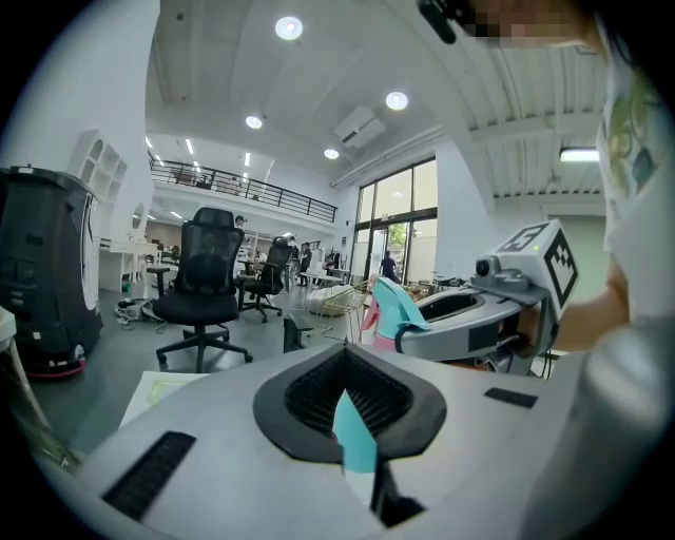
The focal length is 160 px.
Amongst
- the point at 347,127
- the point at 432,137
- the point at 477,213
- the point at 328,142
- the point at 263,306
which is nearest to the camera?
the point at 263,306

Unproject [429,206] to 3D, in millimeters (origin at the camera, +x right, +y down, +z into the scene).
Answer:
(2293, -1595, 3605)

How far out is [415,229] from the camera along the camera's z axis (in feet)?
13.10

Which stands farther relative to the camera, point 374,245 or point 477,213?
point 374,245

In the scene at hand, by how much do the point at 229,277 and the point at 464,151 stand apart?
103.48 inches

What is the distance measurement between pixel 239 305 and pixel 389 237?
4442 mm

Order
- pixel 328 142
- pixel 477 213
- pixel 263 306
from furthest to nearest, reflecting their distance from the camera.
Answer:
1. pixel 328 142
2. pixel 477 213
3. pixel 263 306

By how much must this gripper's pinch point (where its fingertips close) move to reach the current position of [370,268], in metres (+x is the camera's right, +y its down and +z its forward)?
(1.008, -0.056, 5.078)

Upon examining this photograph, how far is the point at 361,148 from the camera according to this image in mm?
4625

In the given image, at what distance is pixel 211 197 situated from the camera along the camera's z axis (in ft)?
12.33

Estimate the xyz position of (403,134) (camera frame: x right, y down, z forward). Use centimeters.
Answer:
(178.8, -378.7, 352.7)

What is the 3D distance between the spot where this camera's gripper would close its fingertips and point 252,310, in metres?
2.25

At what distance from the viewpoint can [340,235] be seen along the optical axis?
6138mm

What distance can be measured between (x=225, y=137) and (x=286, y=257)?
17.734 feet

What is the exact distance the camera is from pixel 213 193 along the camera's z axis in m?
3.75

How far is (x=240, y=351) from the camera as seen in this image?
933mm

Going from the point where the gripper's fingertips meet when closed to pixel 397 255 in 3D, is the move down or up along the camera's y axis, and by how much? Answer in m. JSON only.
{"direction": "up", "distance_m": 0.418}

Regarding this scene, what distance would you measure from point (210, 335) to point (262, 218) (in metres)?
5.04

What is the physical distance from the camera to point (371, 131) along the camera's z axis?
356.7 cm

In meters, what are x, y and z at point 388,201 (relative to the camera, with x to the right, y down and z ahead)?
(1.557, -2.133, 4.761)

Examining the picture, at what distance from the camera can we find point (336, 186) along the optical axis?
6.07 metres

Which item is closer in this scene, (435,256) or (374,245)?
(435,256)

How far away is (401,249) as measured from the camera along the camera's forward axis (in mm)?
4300

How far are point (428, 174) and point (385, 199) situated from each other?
1.58 m

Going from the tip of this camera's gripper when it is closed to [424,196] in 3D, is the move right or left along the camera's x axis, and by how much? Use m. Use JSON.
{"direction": "right", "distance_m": 2.233}

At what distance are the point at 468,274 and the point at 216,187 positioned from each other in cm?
711.5

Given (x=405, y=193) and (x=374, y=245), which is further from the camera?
(x=374, y=245)
